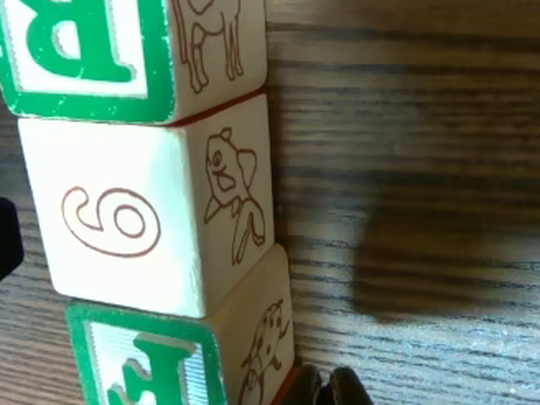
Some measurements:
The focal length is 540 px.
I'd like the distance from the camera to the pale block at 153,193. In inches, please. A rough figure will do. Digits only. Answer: 3
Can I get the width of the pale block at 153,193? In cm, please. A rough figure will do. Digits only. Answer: 4
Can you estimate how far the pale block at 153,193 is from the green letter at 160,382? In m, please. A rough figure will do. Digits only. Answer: 0.03
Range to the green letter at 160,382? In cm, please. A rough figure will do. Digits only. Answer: 9
